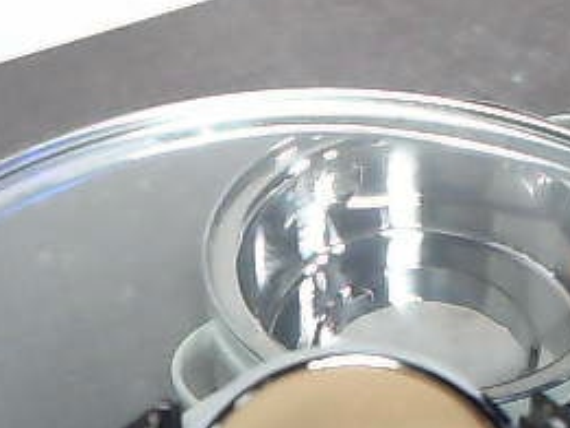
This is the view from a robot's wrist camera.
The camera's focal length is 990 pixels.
far object pixel (258,99) vs pixel (313,31) = pixel (313,31)
range to pixel (514,14) (centimeters) = 91.4
farther target (pixel (7,5), pixel (396,125)) = pixel (7,5)
pixel (258,99) to pixel (197,38) dist (centimeters) = 73.2
pixel (197,38) range from camera (centimeters) = 93.7
distance from camera to pixel (204,55) (centimeters) = 91.2
range pixel (514,14) to pixel (313,31) (centimeters) = 18.8
